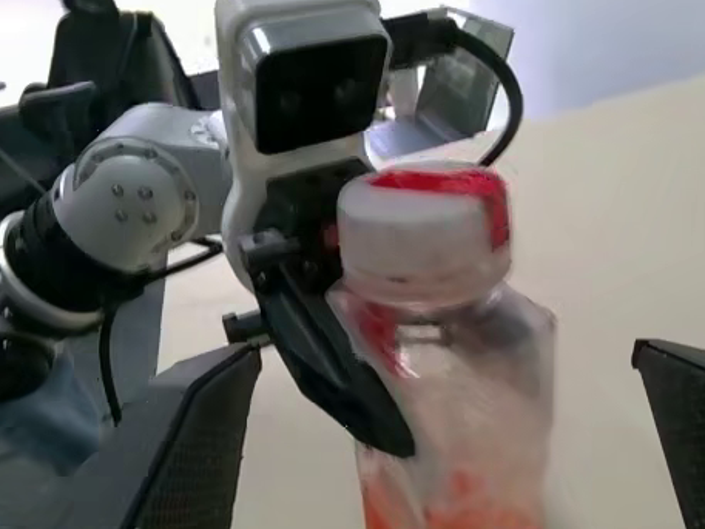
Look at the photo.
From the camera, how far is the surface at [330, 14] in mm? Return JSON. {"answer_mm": 180}
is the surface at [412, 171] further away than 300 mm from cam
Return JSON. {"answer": false}
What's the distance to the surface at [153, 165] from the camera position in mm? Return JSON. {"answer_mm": 277}
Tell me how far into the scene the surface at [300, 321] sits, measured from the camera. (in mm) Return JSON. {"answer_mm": 174}
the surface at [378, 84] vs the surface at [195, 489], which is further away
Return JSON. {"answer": "surface at [378, 84]"}
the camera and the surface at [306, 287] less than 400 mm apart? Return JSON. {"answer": true}
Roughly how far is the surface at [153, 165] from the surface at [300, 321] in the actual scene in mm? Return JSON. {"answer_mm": 139}
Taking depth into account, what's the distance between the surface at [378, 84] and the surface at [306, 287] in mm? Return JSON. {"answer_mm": 67}
